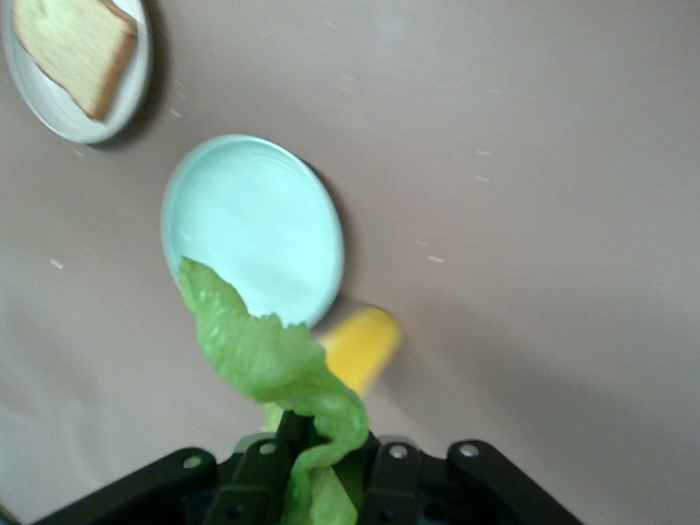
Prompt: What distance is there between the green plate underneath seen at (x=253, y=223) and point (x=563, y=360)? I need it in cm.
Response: 30.5 cm

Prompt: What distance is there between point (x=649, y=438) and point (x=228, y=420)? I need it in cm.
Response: 42.0 cm

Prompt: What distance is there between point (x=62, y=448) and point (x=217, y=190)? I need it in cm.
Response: 51.4 cm

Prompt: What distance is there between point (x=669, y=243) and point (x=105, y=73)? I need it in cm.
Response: 53.1 cm

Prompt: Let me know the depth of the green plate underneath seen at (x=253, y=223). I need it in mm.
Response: 420 mm

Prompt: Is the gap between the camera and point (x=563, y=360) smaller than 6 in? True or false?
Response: false

